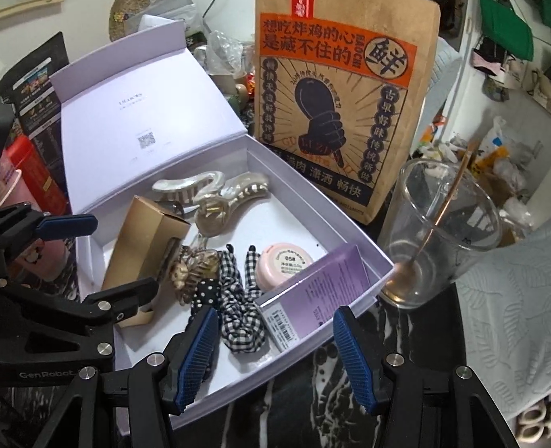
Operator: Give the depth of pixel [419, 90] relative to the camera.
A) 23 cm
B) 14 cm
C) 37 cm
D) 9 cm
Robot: B) 14 cm
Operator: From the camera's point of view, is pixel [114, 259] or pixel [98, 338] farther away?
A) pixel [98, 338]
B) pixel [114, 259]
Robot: B) pixel [114, 259]
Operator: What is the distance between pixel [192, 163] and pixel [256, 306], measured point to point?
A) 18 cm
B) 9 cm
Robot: A) 18 cm
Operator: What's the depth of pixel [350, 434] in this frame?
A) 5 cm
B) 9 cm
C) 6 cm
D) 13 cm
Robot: D) 13 cm
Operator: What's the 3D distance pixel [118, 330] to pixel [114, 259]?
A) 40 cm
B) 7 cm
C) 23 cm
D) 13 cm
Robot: B) 7 cm
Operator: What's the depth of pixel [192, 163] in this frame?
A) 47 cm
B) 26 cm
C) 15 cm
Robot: B) 26 cm
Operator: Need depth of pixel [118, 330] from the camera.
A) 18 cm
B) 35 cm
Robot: A) 18 cm
